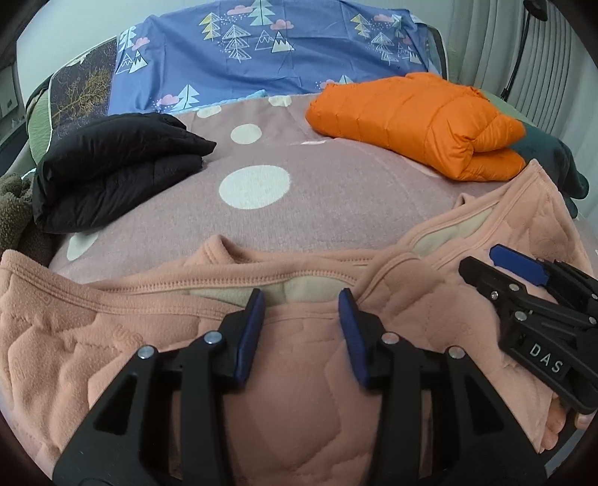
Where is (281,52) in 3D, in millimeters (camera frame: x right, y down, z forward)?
(-64, -682, 647)

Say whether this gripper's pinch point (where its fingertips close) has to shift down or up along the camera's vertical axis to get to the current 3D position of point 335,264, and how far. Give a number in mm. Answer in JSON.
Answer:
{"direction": "up", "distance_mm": 20}

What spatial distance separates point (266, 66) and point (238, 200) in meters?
0.749

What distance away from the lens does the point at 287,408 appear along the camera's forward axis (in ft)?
0.232

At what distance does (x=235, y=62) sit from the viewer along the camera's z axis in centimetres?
63.0

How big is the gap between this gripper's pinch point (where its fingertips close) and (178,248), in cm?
10.0

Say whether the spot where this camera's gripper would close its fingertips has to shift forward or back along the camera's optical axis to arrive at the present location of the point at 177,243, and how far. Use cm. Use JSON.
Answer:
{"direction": "forward", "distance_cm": 3.4}

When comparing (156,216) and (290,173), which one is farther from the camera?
(290,173)

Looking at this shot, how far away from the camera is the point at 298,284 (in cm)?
11.9

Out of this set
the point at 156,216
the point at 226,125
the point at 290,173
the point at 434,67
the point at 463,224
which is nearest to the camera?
the point at 463,224

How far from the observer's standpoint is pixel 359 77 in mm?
732

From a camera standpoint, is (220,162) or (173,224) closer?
(173,224)

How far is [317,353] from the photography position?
9.4 centimetres

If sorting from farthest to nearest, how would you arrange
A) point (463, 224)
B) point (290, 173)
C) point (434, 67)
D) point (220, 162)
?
point (434, 67) > point (220, 162) > point (290, 173) > point (463, 224)

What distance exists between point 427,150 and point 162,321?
0.277m

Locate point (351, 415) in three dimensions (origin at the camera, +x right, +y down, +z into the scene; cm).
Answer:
(2.1, 6.9, 6.8)

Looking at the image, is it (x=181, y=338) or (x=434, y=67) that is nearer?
(x=181, y=338)

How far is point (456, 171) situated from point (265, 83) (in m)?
0.722

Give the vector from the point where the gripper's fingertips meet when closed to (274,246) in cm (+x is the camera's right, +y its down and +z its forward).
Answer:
(-1.7, -2.9, 3.4)

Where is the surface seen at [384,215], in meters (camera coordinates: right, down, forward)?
(0.073, -0.019, 0.186)

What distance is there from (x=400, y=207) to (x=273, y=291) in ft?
0.459

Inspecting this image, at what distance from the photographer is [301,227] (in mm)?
176

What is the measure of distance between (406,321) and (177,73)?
0.956 metres

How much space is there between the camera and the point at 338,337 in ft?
0.329

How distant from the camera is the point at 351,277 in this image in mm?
120

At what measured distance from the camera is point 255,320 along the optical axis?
93 millimetres

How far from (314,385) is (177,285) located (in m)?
0.083
